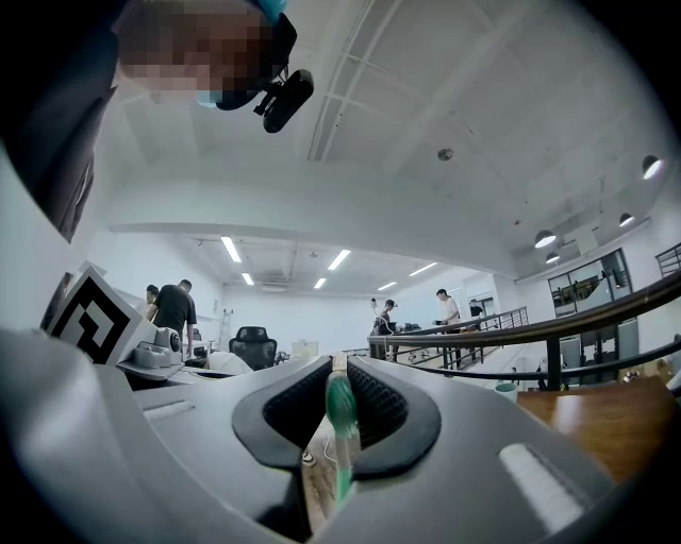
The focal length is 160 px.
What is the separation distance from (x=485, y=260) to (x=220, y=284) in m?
8.190

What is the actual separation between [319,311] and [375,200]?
4414 mm

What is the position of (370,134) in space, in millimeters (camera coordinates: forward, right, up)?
(1715, 398, 1888)

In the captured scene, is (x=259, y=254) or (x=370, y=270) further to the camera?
(x=370, y=270)

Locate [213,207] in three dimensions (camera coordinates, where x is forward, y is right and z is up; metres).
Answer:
(1.419, -1.406, 0.751)

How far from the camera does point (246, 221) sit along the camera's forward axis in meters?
1.511

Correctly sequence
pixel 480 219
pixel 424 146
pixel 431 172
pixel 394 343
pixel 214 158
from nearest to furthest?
pixel 394 343 < pixel 214 158 < pixel 424 146 < pixel 431 172 < pixel 480 219

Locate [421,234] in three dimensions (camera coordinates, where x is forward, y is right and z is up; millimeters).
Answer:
(2360, 1289, 661)

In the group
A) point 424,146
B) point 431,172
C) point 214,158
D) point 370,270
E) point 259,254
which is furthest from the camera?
point 370,270

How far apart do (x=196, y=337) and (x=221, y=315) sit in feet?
5.085

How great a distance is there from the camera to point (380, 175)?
2325mm

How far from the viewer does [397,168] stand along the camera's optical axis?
2.237m

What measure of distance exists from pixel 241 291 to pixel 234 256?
8.235 ft

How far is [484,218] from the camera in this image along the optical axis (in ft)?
10.478

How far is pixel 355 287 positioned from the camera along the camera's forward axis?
5.848m

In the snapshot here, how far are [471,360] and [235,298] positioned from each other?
277.13 inches

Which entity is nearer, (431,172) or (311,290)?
(431,172)

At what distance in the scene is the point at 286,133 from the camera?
1.589 metres

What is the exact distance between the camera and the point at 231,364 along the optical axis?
110.0cm

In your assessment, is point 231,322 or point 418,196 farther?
point 231,322

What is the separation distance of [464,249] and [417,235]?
1315mm

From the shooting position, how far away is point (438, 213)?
265.1cm

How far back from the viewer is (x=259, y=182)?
1.651 metres
